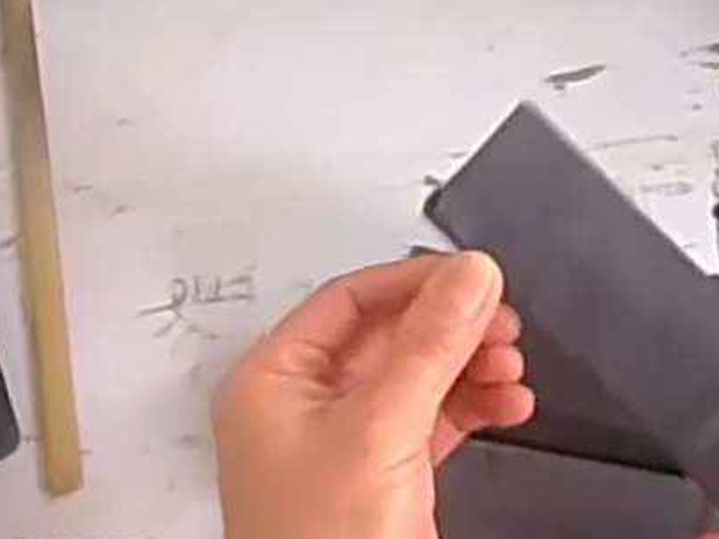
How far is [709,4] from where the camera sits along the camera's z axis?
1.965 feet

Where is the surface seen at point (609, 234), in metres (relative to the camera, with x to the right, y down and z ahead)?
(0.071, -0.010, 0.392)

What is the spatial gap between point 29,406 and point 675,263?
280 mm

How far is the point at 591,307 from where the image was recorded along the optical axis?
1.286ft

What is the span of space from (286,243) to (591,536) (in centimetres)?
18.2

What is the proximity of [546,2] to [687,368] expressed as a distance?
10.29 inches

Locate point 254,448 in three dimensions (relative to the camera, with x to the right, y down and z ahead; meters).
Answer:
(-0.029, 0.049, 0.381)

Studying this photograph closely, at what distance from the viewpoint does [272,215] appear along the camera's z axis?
0.583 m

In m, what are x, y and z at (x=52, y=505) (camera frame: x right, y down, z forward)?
(-0.118, 0.091, 0.542)

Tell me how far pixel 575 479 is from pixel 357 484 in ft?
0.431

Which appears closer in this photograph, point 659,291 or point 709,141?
point 659,291

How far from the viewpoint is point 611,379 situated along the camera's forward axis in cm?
39.3

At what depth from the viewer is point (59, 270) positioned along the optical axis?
0.577 m

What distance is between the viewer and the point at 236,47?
61.6cm

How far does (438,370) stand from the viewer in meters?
0.382

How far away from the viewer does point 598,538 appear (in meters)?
0.476

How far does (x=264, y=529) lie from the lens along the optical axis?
0.370m

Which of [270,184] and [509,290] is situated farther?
[270,184]

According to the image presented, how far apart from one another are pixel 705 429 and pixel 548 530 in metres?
0.111

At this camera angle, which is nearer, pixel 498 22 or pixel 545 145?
pixel 545 145

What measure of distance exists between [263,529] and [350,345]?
62 millimetres
